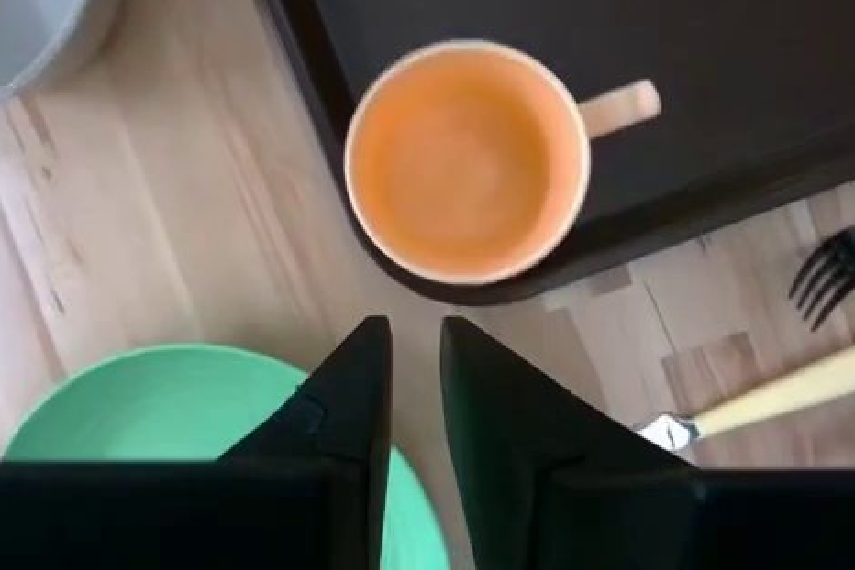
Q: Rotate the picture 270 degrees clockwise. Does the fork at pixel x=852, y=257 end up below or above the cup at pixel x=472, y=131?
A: above
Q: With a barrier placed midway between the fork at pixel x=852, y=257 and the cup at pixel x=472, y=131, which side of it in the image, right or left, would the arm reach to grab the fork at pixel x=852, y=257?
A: right
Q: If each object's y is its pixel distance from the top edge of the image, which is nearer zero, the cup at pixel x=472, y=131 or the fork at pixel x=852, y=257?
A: the cup
